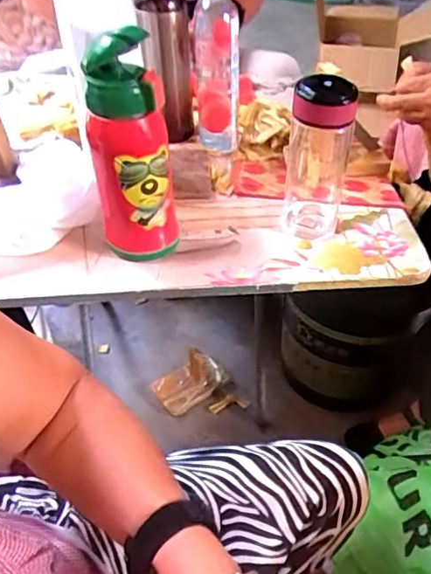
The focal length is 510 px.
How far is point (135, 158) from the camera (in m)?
0.50
